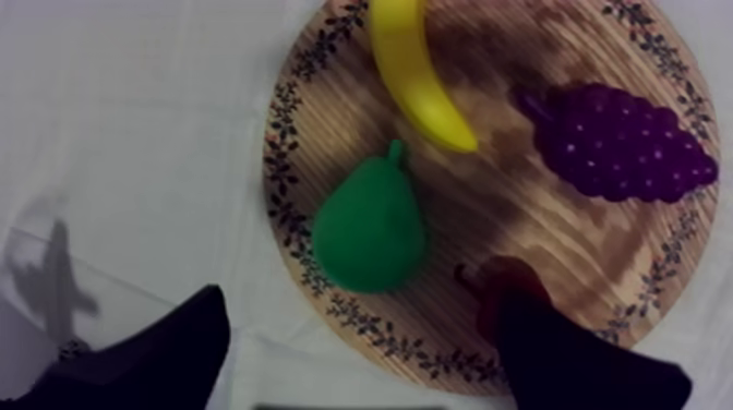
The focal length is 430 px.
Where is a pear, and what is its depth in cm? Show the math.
Position in the image: (370, 242)
Edges: (351, 173), (383, 291)
Size in the image = √((383 - 351)² + (291 - 173)²) = 122 px
True size ≈ 6.9 cm
Distance = focal length × true size / size in the image = 430 × 6.9 / 122 = 24.3 cm
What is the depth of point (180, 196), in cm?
31.5
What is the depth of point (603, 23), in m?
0.220
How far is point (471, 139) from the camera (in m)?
0.239
